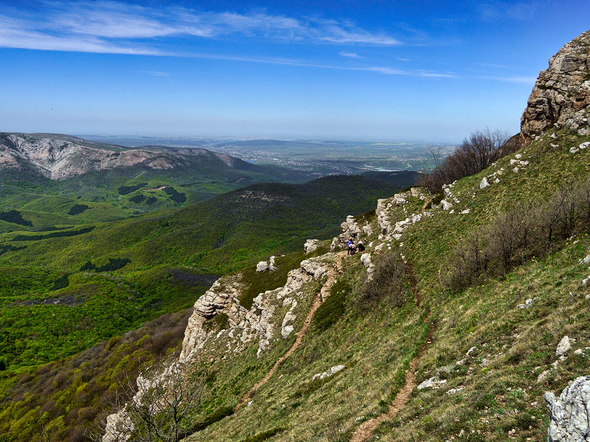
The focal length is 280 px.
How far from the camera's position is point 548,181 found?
1239 inches

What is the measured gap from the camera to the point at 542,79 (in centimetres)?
5040

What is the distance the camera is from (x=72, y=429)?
60.8 meters

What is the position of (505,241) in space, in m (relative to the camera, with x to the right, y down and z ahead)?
(18.71, 1.89, 25.25)

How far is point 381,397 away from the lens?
15583mm

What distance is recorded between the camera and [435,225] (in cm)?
3793

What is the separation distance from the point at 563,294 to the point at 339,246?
40.2 m

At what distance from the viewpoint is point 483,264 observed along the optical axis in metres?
26.0

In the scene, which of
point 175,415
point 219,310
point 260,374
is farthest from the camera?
point 219,310

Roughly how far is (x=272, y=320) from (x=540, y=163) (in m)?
40.4

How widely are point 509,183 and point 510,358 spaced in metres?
31.0

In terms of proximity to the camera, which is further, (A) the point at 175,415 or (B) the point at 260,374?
(B) the point at 260,374

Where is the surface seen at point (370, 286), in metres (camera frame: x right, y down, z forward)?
(8.83, 7.65, 32.85)

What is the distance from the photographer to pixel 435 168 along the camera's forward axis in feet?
238

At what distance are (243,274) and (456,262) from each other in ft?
155

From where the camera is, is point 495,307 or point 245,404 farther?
point 245,404

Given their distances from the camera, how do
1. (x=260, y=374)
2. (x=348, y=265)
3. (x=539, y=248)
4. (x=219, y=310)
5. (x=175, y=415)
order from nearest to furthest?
(x=175, y=415) → (x=539, y=248) → (x=260, y=374) → (x=348, y=265) → (x=219, y=310)

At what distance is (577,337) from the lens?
11.3 meters

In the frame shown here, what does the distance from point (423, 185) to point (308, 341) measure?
167 feet

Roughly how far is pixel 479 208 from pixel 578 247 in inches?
616

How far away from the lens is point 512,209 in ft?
99.3

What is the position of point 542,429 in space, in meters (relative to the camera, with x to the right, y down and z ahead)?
(6.87, 5.82, 7.92)
